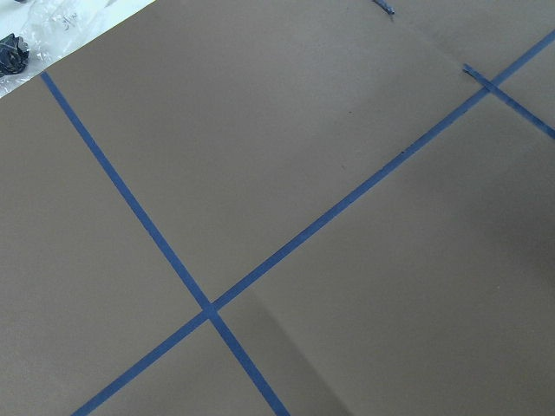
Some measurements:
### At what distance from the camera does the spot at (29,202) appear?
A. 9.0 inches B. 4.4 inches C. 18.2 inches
C

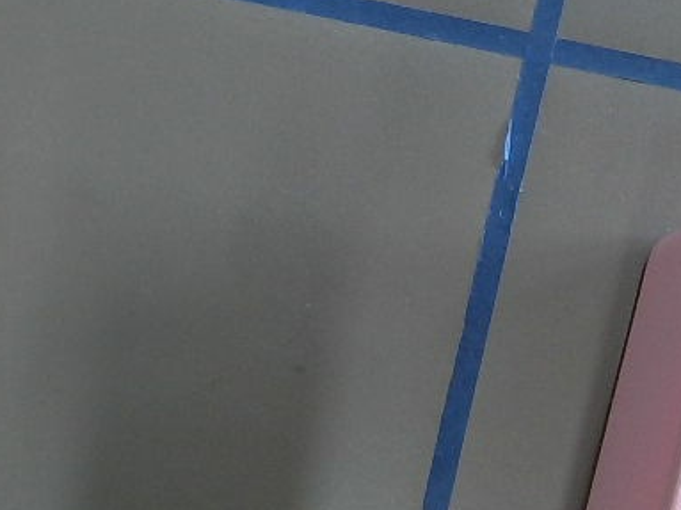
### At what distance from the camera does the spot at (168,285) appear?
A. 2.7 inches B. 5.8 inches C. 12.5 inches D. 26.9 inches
C

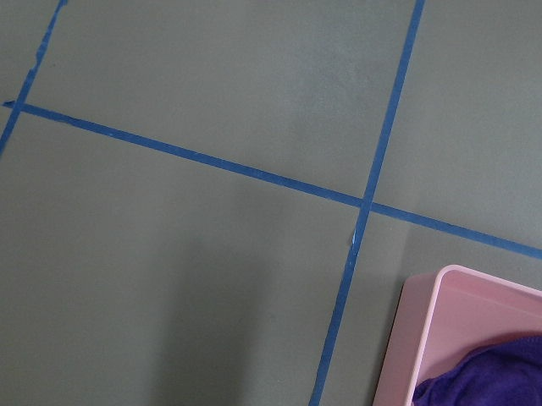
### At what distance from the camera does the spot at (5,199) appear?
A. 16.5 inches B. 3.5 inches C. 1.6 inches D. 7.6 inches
A

